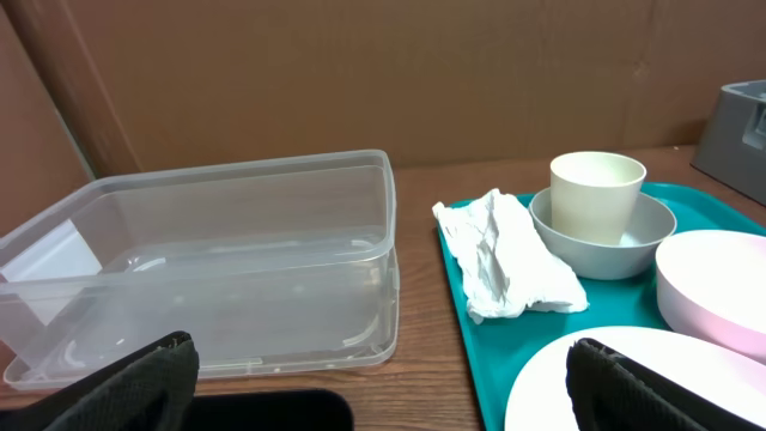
Where, left or right, would the white tissue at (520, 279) be in a left-right mirrored copy of the picture?
=> left
In the camera image, does the white tissue fail to be on the gripper's right?
=> no
